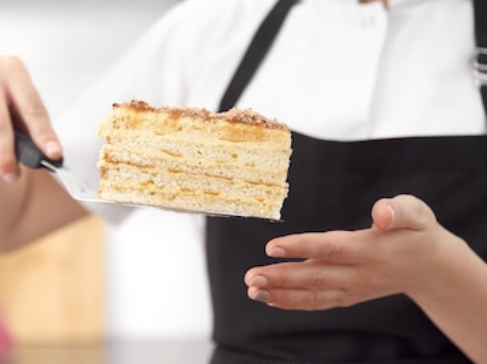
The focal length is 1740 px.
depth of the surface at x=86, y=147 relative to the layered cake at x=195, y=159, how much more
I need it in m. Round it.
0.3 m.
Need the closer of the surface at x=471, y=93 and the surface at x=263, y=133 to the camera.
The surface at x=263, y=133.
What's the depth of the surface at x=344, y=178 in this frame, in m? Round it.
1.4 m.
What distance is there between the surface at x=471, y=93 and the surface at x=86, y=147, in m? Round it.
0.3 m.
